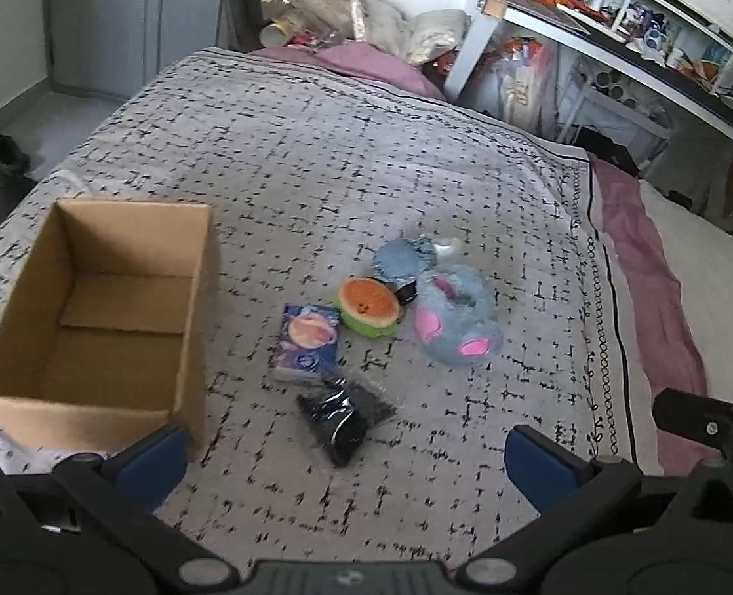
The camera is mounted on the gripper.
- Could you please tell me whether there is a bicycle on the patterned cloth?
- No, there is no bicycle on the patterned cloth.
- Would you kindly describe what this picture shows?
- A robot's gripper is over a surface covered with a patterned white cloth, where an open cardboard box sits beside a few small items, including a blue packet, a black item in clear plastic and some soft-looking objects, with clutter in the background.
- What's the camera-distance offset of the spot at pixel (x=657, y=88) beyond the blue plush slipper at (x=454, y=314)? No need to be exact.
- 344 mm
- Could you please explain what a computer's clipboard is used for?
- It temporarily holds copied or cut data so that it can be pasted elsewhere.
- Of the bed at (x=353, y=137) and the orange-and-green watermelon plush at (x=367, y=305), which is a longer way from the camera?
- the bed
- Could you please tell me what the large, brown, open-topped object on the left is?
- It is an empty cardboard box.
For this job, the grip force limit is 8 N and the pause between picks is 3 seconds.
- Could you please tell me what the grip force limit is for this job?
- 8 N
